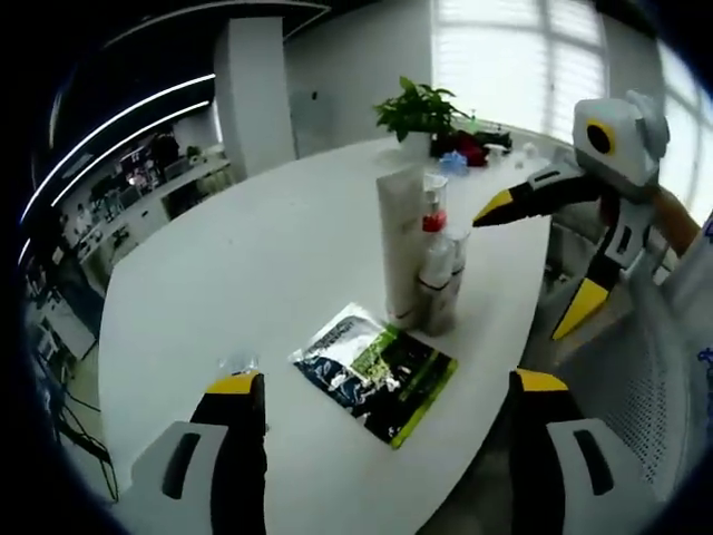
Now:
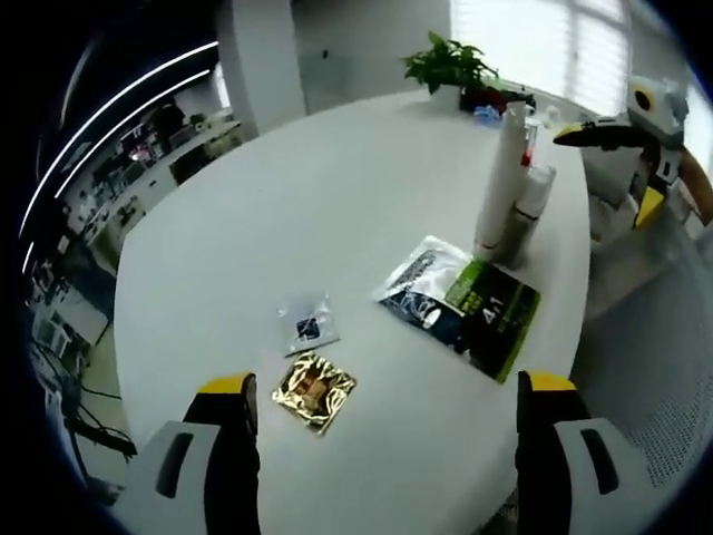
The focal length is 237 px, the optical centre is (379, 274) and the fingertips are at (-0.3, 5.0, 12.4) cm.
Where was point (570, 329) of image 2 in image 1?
[491, 396]
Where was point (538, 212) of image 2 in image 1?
[445, 280]
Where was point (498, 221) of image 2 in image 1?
[403, 292]
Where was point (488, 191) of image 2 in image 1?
[384, 265]
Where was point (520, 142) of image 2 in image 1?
[426, 207]
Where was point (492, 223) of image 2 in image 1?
[398, 294]
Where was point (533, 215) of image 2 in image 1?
[437, 286]
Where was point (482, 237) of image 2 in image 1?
[393, 307]
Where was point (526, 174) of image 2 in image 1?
[427, 243]
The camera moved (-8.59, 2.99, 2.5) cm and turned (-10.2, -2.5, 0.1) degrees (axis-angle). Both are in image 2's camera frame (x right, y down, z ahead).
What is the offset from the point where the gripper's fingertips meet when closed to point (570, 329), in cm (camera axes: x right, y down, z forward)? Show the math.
Match in image 1: (491, 396)
Lens distortion: too large to triangulate
Depth by eye ≈ 19.5 cm
Right of the camera ≈ 21.5 cm
Down from the camera ≈ 6.1 cm
From the fingertips = (right, down, depth) - fingertips = (21.5, 6.1, 19.5) - (-0.3, 5.0, 12.4) = (21.8, 1.1, 7.1) cm
Is that point where the fingertips would close? no
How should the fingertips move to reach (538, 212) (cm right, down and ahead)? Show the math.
Match in image 1: (445, 280)
Lens distortion: too large to triangulate
Depth by eye ≈ 18.7 cm
Right of the camera ≈ 15.6 cm
Down from the camera ≈ -6.1 cm
From the fingertips = (right, down, depth) - fingertips = (15.6, -6.1, 18.7) - (-0.3, 5.0, 12.4) = (15.9, -11.1, 6.3) cm
Is that point where the fingertips would close? no
